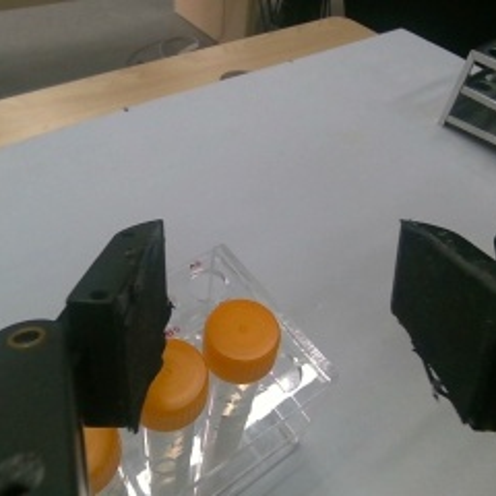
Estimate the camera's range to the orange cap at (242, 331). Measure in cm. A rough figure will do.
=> 12
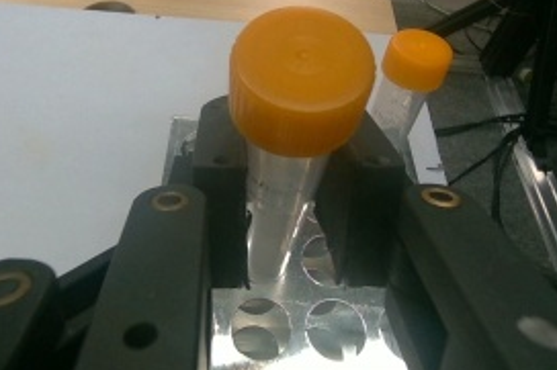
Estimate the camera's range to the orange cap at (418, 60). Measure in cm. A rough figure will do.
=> 14
